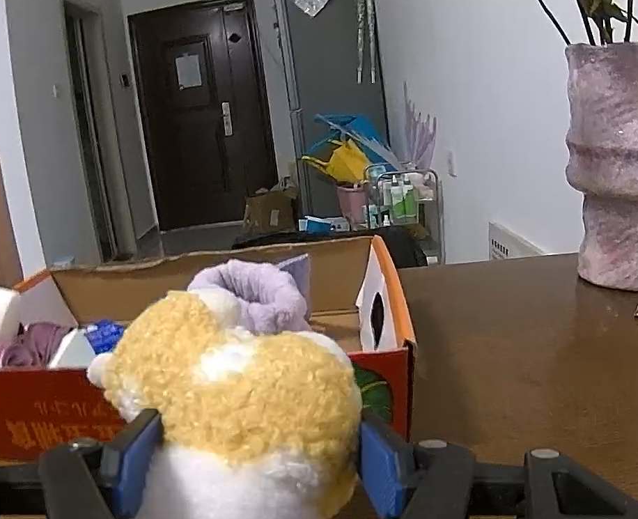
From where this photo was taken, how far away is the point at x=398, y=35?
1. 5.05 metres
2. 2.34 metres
2
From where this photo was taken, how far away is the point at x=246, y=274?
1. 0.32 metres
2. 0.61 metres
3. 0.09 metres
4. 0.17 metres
1
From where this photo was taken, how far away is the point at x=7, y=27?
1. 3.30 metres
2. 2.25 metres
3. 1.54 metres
2
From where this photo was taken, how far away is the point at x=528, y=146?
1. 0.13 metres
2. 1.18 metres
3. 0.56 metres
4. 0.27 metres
2
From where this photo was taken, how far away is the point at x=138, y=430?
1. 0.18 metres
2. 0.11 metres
2
